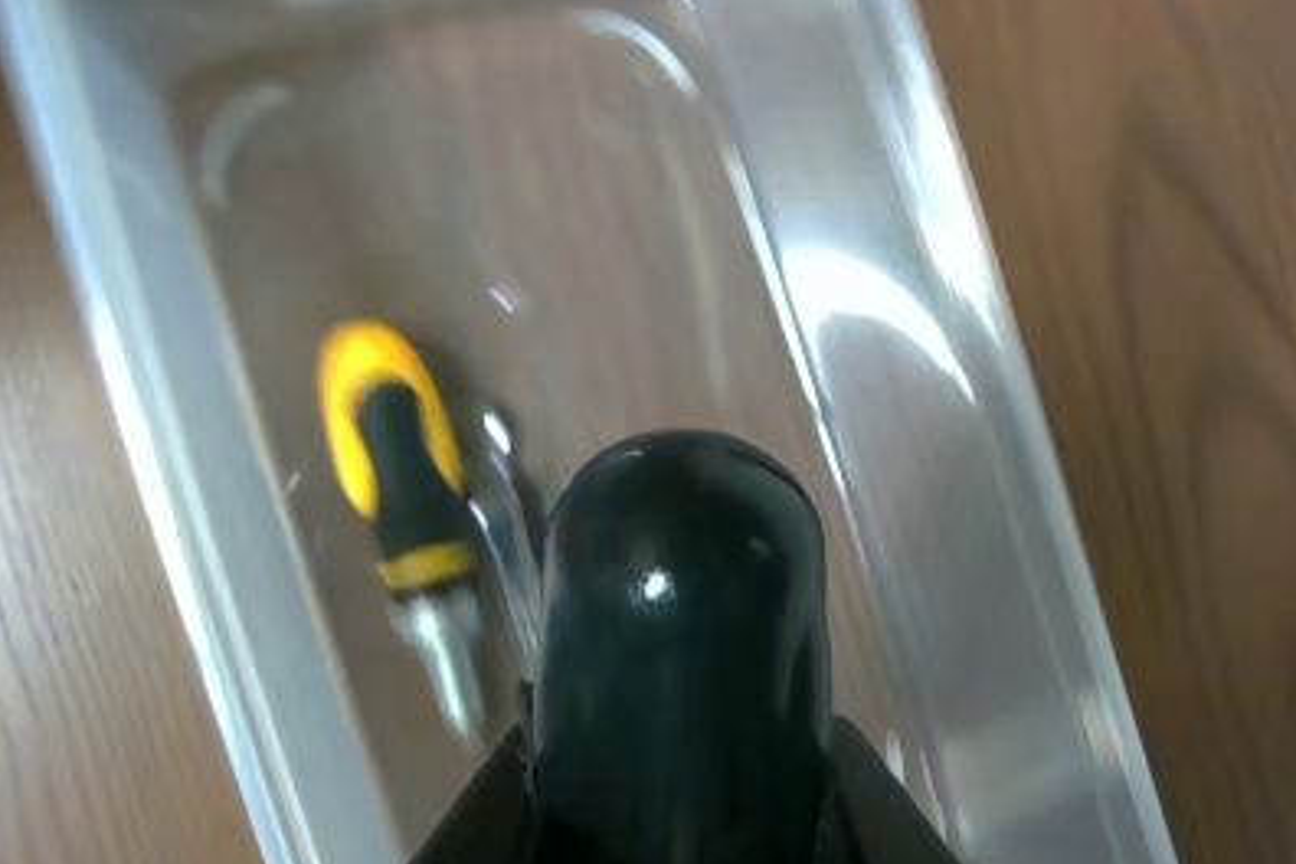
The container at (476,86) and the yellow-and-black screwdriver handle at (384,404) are 105 millimeters apart.
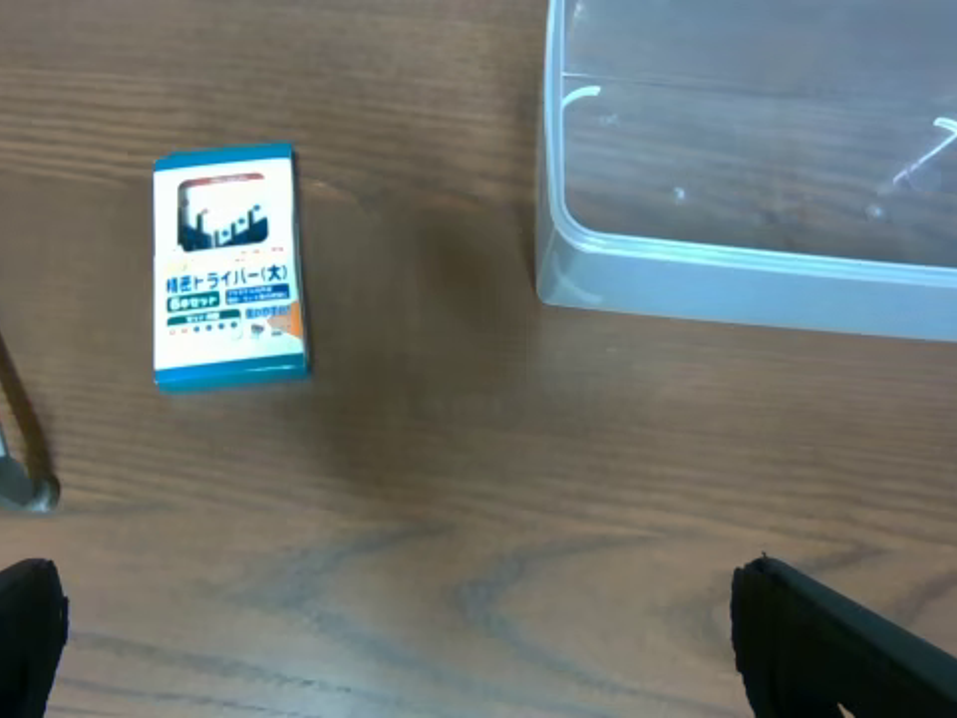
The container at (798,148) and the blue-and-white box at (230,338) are 360 millimeters apart.
